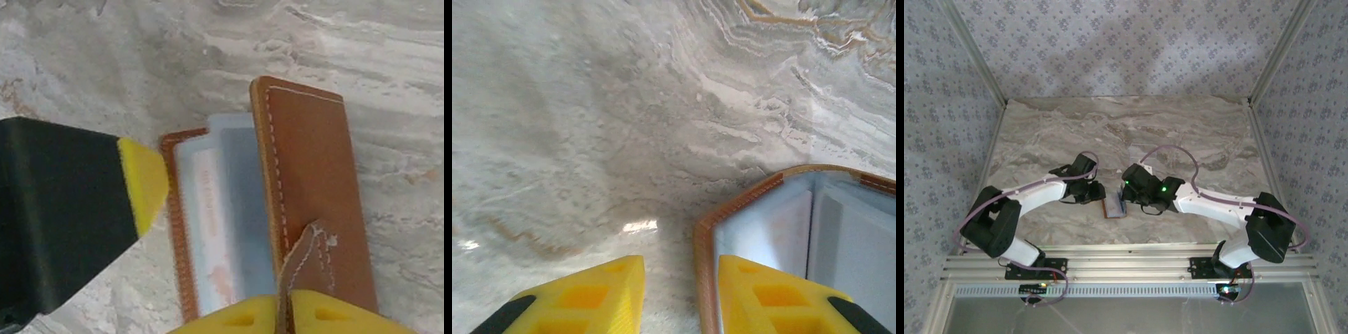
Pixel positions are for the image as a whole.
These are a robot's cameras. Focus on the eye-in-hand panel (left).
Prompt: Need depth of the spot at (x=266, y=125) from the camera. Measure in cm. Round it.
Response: 12cm

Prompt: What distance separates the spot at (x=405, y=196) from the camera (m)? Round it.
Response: 0.18m

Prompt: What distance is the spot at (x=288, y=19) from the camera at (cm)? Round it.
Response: 20cm

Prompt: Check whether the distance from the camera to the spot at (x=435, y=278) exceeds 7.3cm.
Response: yes

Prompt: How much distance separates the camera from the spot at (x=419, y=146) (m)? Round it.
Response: 0.18m

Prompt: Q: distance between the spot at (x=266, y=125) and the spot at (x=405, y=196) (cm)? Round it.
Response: 9cm

